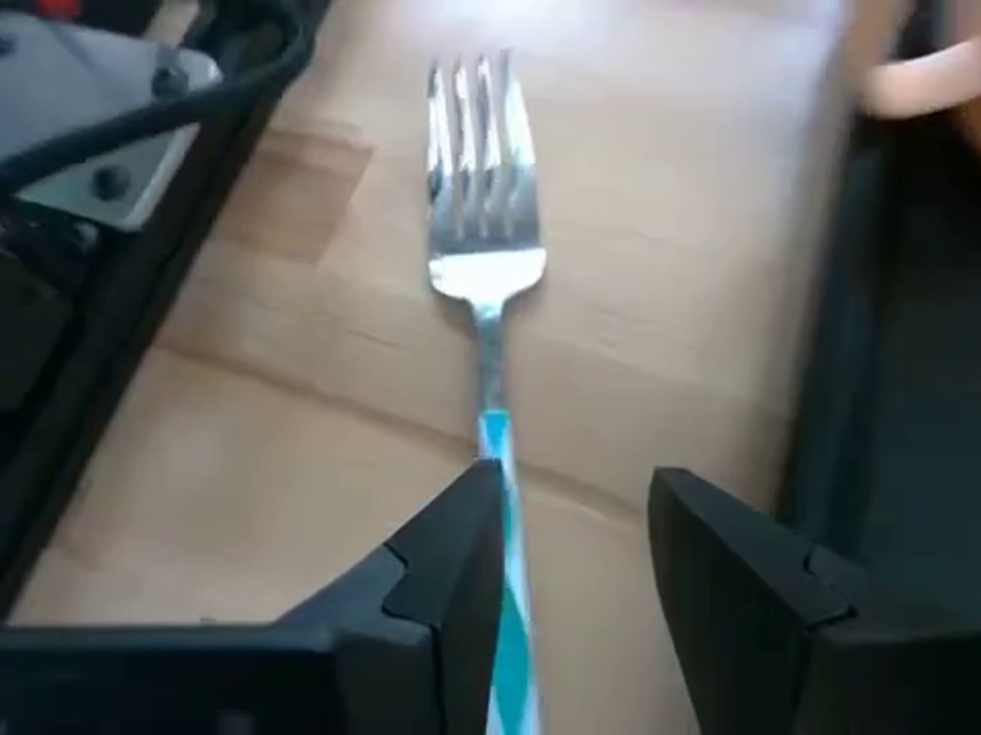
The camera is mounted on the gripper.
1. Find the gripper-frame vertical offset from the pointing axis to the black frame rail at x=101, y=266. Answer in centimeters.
2.5 centimeters up
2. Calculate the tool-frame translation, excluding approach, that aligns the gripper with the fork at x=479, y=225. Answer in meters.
0.020 meters left; 0.033 meters up
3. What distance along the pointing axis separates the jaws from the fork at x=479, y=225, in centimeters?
7.8 centimeters
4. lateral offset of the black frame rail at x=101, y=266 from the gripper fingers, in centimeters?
11.2 centimeters left
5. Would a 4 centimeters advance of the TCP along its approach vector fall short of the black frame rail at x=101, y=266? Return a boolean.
true
